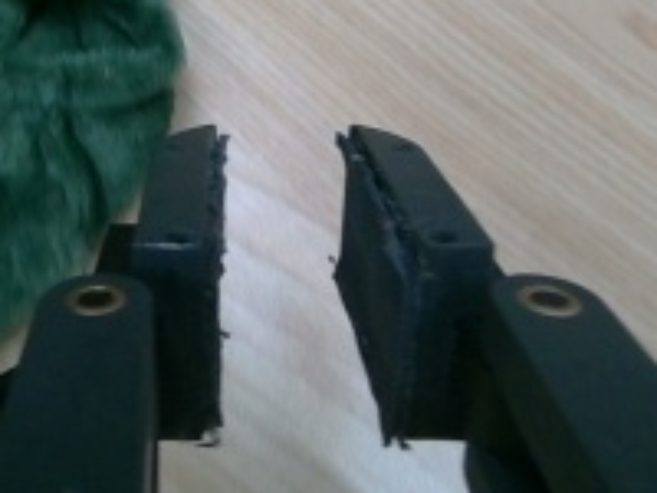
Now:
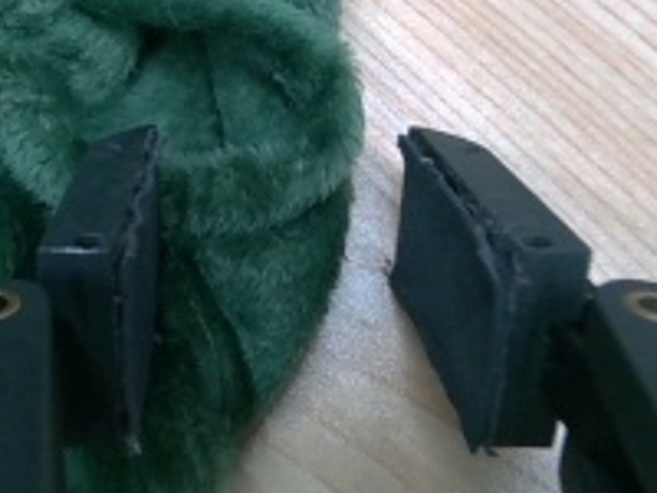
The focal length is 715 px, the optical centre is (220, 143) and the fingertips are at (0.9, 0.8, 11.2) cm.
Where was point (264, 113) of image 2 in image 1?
[115, 43]
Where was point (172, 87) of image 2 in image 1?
[51, 36]
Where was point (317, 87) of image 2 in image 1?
[147, 25]
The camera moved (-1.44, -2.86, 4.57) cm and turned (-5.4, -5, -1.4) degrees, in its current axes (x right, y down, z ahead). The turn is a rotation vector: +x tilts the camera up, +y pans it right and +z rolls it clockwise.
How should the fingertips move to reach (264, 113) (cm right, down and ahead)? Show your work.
In image 1: (115, 43)
Lens distortion: small
Corrected for the turn = (115, 43) rotated by (5.4, 5, 1.4) degrees = (180, -27)
Shift in y = -27 - 113 = -140 px
Pixels from centre = -27 - 143 = -170 px
Depth = (focal length · move down - pixels from centre · move ahead) / shift = (715 · (-2.86) - (-170) · 4.57) / (-140) = (-2044.9 - (-776.9)) / (-140) = -1268 / (-140) = 9.1 cm
Right of the camera = (x - centre x) · depth / focal length = (264 - 220) · 9.1 / 715 = 0.6 cm
Down from the camera = (y - centre y) · depth / focal length = (113 - 143) · 9.1 / 715 = -0.4 cm
Offset = (right, down, depth) - fingertips = (0.6, -0.4, 9.1) - (0.9, 0.8, 11.2) = (-0.3, -1.2, -2.1) cm
Would closing now pinch that exact spot? no
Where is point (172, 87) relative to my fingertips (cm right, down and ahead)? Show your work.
In image 1: (51, 36)
Lens distortion: small
Corrected for the turn = (51, 36) rotated by (5.4, 5, 1.4) degrees = (117, -35)
Shift in y = -35 - 87 = -122 px
Pixels from centre = -35 - 143 = -178 px
Depth = (focal length · move down - pixels from centre · move ahead) / shift = (715 · (-2.86) - (-178) · 4.57) / (-122) = (-2044.9 - (-813.46)) / (-122) = -1231.44 / (-122) = 10.1 cm
Right of the camera = (x - centre x) · depth / focal length = (172 - 220) · 10.1 / 715 = -0.7 cm
Down from the camera = (y - centre y) · depth / focal length = (87 - 143) · 10.1 / 715 = -0.8 cm
Offset = (right, down, depth) - fingertips = (-0.7, -0.8, 10.1) - (0.9, 0.8, 11.2) = (-1.6, -1.6, -1.1) cm
Would closing now pinch that exact spot? no
